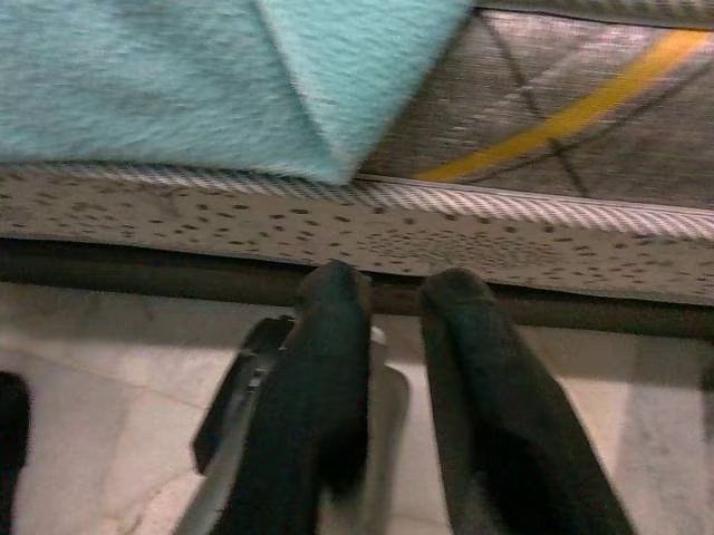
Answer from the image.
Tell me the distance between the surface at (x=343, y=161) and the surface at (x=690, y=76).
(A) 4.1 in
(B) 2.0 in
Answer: (A)
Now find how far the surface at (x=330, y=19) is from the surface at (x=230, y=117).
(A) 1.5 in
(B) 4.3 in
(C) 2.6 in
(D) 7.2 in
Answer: (A)
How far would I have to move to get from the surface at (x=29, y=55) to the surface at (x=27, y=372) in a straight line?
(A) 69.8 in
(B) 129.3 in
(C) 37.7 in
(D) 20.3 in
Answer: (D)
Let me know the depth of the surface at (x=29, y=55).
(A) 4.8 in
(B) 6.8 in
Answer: (A)
